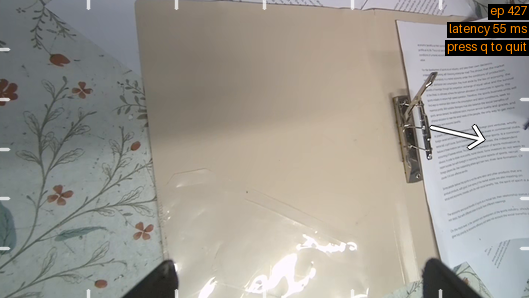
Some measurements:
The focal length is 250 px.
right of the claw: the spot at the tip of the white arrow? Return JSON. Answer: {"value": true}
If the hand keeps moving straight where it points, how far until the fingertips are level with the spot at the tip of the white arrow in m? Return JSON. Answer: {"value_m": 0.255}
